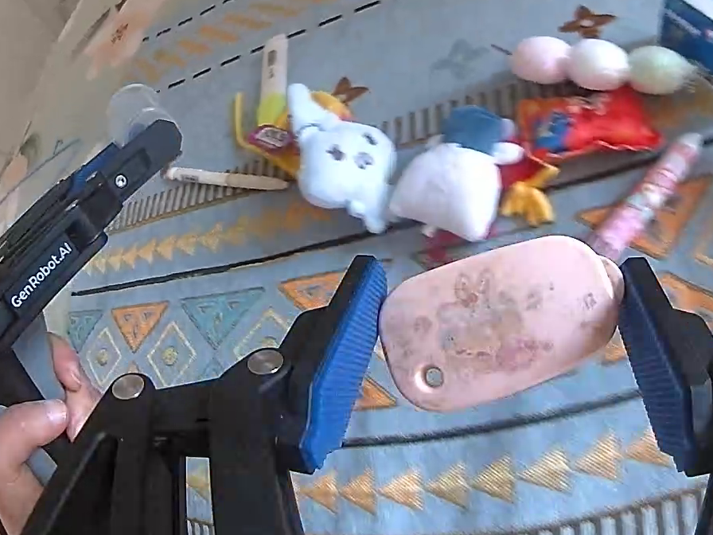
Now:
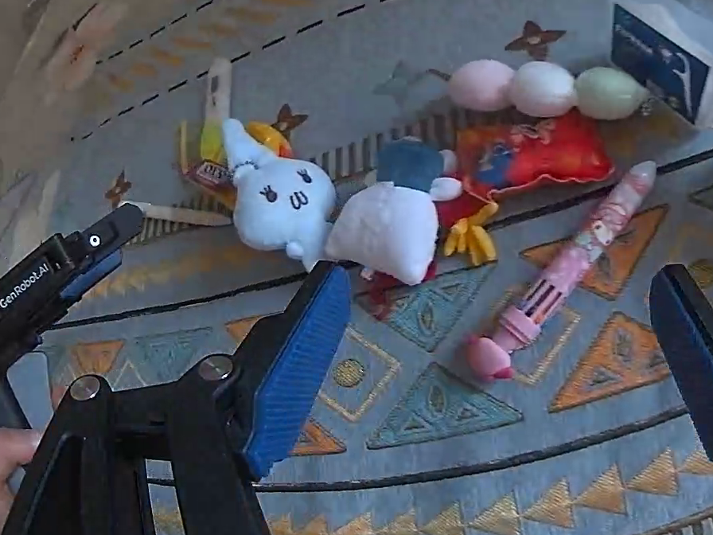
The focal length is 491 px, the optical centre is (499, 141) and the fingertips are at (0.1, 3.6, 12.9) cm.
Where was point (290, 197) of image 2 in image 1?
[355, 157]
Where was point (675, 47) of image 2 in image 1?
out of view
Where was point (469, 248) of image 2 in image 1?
[528, 210]
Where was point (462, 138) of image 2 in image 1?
[522, 108]
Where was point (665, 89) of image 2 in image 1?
[709, 68]
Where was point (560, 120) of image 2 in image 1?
[613, 94]
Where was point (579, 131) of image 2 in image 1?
[631, 104]
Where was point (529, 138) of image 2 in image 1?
[585, 109]
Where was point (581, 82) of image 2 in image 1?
[633, 58]
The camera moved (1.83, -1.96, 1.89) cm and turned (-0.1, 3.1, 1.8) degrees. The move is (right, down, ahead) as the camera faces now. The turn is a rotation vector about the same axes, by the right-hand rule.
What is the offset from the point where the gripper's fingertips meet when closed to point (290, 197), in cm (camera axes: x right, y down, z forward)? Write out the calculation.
Match in image 1: (355, 157)
Lens distortion: too large to triangulate
Estimated depth: about 25.5 cm
Right of the camera: about -11.7 cm
Down from the camera: about 3.1 cm
From the fingertips = (right, down, depth) - fingertips = (-11.7, 3.1, 25.5) - (0.1, 3.6, 12.9) = (-11.8, -0.5, 12.6) cm
Is that point where the fingertips would close? no
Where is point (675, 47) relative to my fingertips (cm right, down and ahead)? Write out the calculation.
Match in image 1: out of view, so can't triangulate
Estimated depth: about 24.8 cm
Right of the camera: about 9.4 cm
Down from the camera: about -5.0 cm
From the fingertips = (right, down, depth) - fingertips = (9.4, -5.0, 24.8) - (0.1, 3.6, 12.9) = (9.3, -8.6, 11.9) cm
Is that point where the fingertips would close? no
